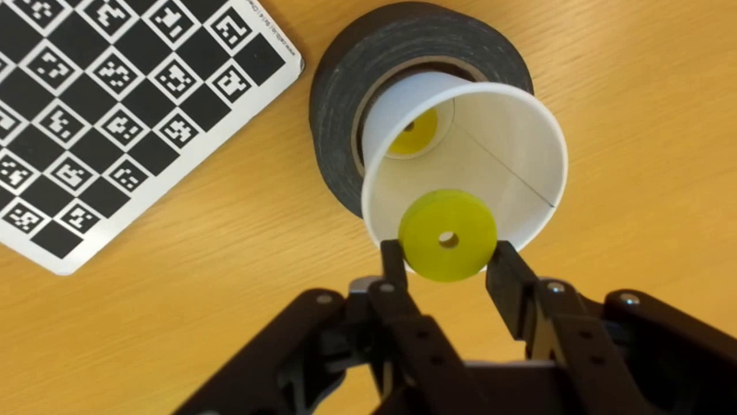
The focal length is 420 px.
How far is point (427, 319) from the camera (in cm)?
10.3
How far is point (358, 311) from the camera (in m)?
0.122
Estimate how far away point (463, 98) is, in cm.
24.1
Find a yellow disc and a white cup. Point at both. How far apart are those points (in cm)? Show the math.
Yellow disc: at (446, 225), depth ~ 14.8 cm
White cup: at (495, 154), depth ~ 22.1 cm
Offset in the image plane ~ 5.2 cm
Depth offset = 22.1 - 14.8 = 7.3 cm
Straight-line distance = sqrt(offset in the image plane**2 + depth offset**2) = sqrt(5.2**2 + 7.3**2) = 9.0 cm
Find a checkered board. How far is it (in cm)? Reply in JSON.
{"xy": [139, 78], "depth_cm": 21.7}
